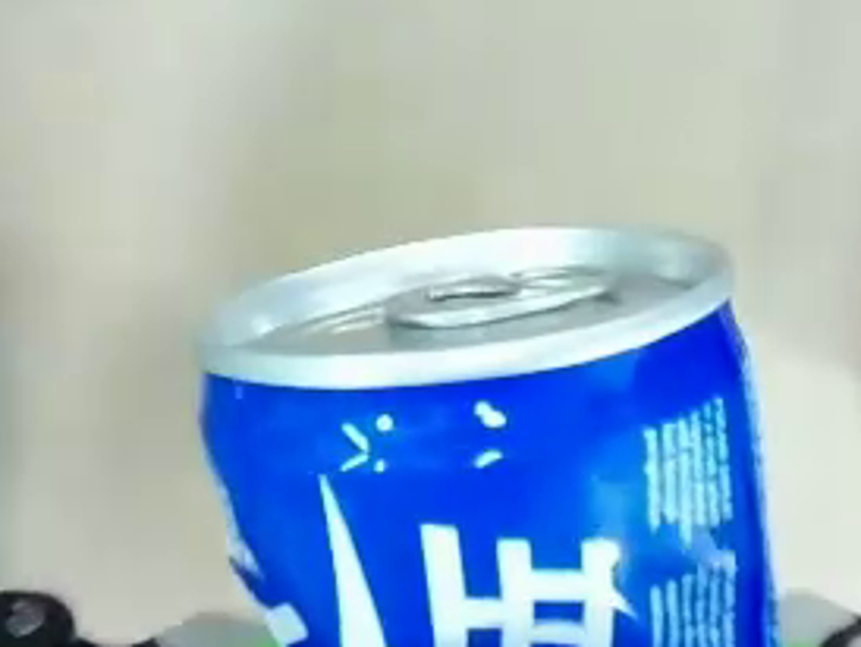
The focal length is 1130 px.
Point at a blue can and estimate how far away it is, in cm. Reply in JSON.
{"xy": [479, 441], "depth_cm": 8.5}
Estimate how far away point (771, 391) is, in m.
0.268
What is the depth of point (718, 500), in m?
0.091
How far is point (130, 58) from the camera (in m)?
0.217
